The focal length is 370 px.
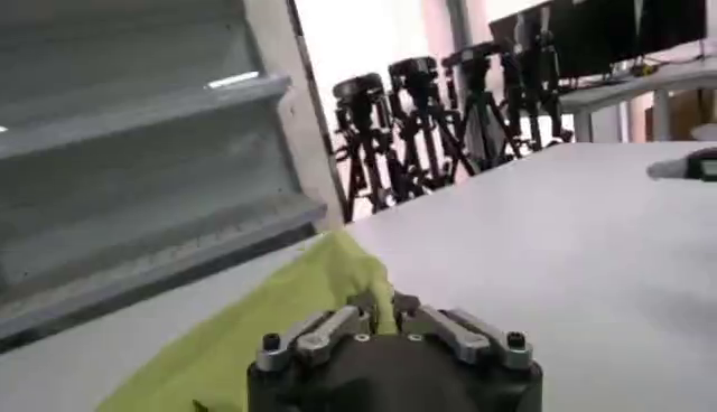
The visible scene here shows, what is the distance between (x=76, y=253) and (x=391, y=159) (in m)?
1.014

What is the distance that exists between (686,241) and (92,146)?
136.9 cm

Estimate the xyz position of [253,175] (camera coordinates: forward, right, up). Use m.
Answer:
(1.319, -0.378, 0.127)

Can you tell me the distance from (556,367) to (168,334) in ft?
1.263

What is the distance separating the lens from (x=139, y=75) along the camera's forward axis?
1.159 metres

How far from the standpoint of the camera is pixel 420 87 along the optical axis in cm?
133.1

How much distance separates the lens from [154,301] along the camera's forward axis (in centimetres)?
51.3

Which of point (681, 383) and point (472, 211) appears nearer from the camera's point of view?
point (681, 383)

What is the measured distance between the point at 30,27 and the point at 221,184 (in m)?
0.653

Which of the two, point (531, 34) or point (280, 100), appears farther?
point (531, 34)

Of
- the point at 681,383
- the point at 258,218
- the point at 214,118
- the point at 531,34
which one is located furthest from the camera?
the point at 531,34

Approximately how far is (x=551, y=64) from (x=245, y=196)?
4.076 ft

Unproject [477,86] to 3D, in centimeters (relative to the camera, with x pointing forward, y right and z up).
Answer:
(144.0, 46.2, 48.4)

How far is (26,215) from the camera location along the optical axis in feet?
3.501

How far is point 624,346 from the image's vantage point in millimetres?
237

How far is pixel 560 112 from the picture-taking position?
1.450m

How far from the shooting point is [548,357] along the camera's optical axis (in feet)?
0.798

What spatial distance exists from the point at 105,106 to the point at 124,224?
368 millimetres

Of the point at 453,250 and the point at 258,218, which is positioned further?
the point at 258,218

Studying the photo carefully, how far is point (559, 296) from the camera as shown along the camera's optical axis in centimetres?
30.3

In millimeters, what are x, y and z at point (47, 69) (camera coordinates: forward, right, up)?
(1065, -906, 409)

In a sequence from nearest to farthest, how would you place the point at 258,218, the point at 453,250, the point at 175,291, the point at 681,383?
the point at 681,383
the point at 453,250
the point at 175,291
the point at 258,218

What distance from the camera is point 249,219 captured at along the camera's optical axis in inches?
43.17
